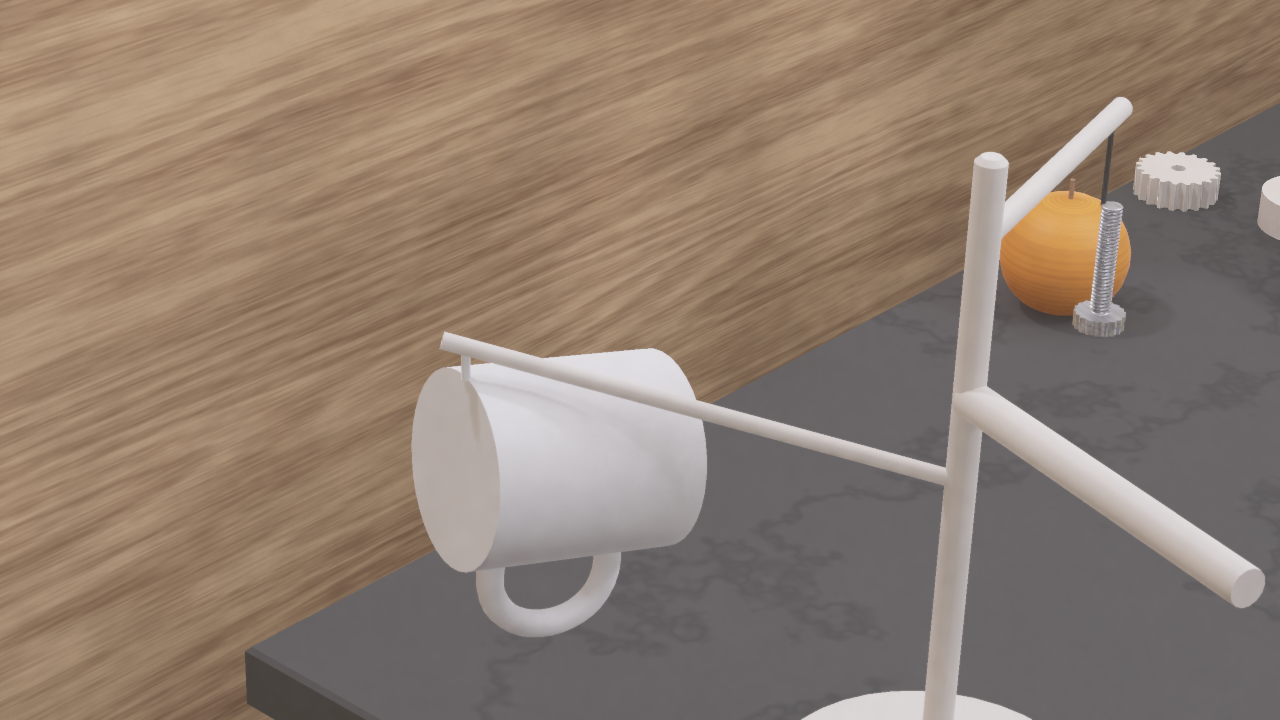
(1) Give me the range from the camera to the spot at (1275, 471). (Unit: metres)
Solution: 1.3
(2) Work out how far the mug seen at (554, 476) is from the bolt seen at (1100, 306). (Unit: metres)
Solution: 0.2
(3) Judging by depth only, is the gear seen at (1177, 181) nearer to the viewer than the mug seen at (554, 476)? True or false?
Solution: False.
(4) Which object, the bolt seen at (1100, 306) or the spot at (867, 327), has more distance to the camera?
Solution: spot at (867, 327)
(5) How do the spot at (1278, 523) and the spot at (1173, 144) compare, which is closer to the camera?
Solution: spot at (1278, 523)
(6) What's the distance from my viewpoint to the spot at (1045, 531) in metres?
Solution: 1.2
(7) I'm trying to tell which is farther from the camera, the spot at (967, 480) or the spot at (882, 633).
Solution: spot at (882, 633)
